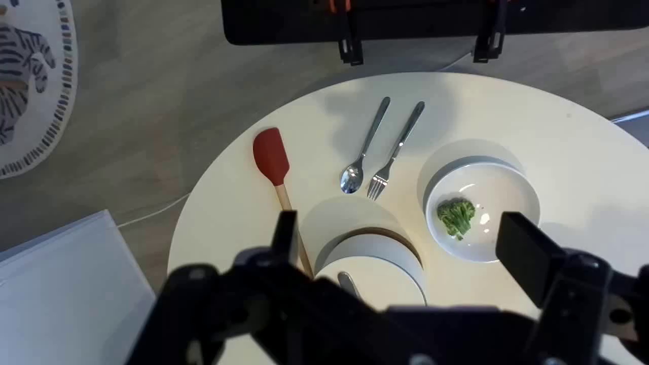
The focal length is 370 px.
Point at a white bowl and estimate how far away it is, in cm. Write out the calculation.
Position in the image: (485, 181)
Endpoints: (437, 243), (518, 170)
Size in pixels = √((518 - 437)² + (243 - 170)²) = 109 px
Physical size ≈ 17.9 cm
Depth = focal length · physical size / size in pixels = 370 · 17.9 / 109 = 60.8 cm
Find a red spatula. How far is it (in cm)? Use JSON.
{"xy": [271, 160], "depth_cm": 68.9}
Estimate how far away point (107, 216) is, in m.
1.715
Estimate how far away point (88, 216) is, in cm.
177.4
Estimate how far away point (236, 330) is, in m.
0.115
